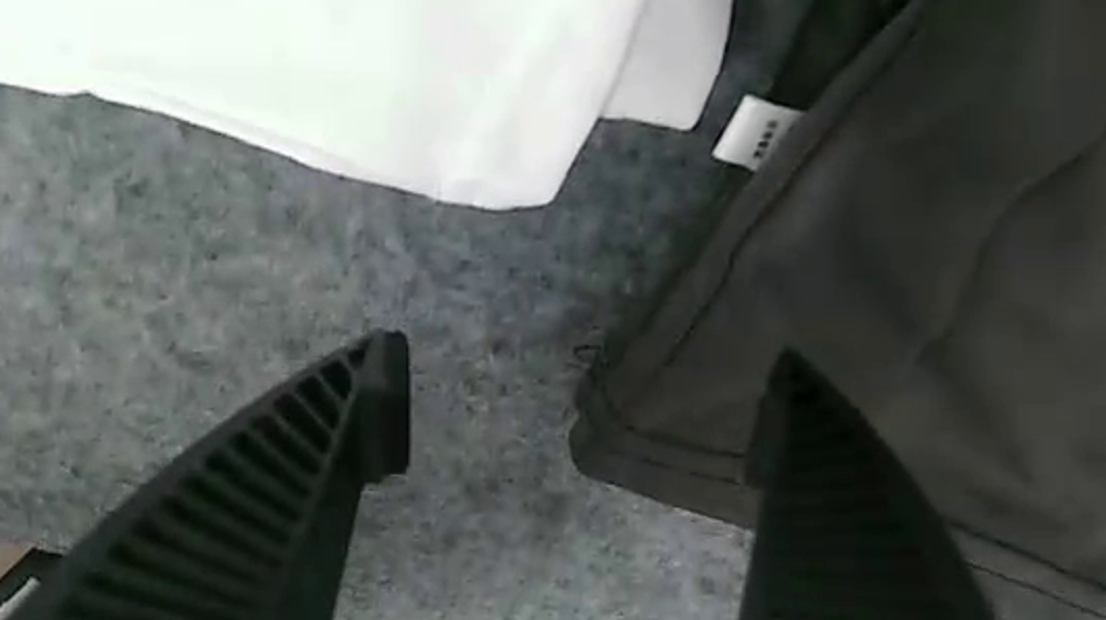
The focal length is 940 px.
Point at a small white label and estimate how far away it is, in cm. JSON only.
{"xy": [759, 125], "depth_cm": 18.0}
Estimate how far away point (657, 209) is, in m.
0.196
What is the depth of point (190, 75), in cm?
18.7
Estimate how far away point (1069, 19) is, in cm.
14.9
